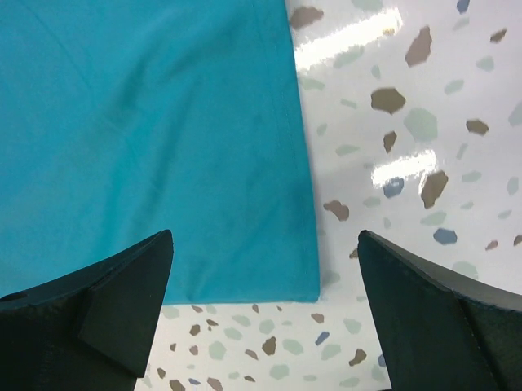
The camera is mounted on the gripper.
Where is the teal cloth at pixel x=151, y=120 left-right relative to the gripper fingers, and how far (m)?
left by 0.084
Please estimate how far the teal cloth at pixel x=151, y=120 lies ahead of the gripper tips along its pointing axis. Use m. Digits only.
0.113
